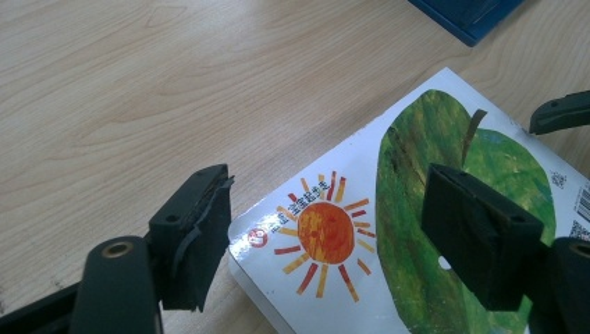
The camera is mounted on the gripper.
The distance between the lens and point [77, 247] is 14.1 centimetres.
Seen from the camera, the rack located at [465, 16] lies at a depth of 22.0 centimetres.
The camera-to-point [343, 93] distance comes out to 19.4 centimetres.
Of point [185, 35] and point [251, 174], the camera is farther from point [185, 35].
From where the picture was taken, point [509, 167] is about 15.5 centimetres away.
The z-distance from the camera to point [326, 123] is 18.4 centimetres.
